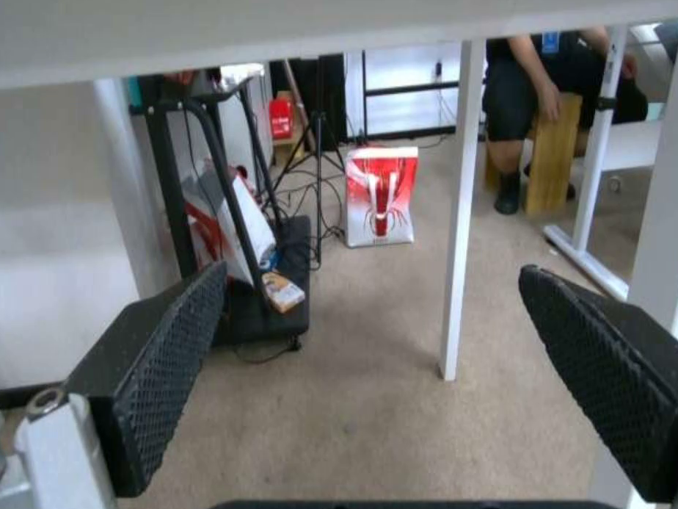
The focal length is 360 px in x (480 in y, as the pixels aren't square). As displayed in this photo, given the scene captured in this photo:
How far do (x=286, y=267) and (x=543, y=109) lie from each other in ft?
3.903

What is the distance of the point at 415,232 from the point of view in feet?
5.361

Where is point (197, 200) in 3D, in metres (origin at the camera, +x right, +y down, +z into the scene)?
(-0.415, -0.120, 1.044)

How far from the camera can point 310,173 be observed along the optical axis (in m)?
2.283

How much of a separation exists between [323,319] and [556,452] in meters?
0.706

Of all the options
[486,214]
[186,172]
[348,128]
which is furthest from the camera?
[348,128]

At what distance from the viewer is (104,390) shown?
6.4cm

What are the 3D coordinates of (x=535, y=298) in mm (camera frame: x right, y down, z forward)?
(62, 10, 112)

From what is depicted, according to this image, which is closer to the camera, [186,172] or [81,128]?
[81,128]

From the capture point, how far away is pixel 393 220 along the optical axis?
152.2cm

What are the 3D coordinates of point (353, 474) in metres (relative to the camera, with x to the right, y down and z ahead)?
(0.033, 0.364, 0.782)

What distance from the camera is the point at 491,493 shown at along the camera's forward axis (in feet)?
2.314

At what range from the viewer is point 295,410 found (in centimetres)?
93.6

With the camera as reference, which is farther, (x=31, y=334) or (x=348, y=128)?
(x=348, y=128)

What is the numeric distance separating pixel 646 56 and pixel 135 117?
6.869ft

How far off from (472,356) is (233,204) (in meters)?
0.751

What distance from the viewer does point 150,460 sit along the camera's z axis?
73 millimetres

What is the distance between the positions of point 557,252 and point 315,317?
0.980 metres

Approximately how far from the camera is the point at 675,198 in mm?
278

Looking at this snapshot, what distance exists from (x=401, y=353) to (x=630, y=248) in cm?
104.9

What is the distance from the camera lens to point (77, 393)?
0.210 feet

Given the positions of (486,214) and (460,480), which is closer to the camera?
(460,480)

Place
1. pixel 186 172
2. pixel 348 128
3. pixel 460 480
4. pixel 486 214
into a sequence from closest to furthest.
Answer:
1. pixel 460 480
2. pixel 186 172
3. pixel 486 214
4. pixel 348 128
